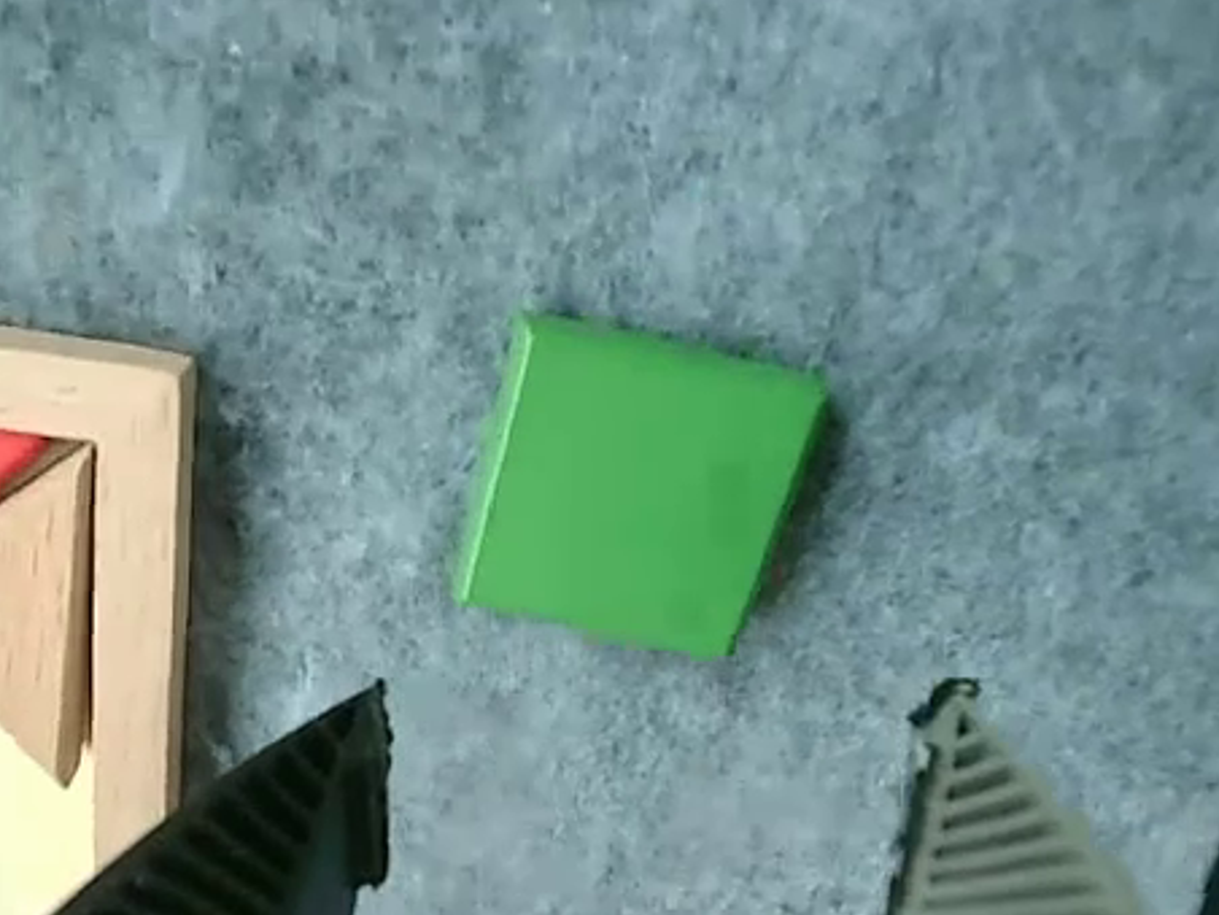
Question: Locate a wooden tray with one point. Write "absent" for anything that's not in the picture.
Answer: column 146, row 576

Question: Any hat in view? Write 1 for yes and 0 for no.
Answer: 0

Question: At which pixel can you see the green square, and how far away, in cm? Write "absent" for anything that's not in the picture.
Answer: column 645, row 481, 13.7 cm

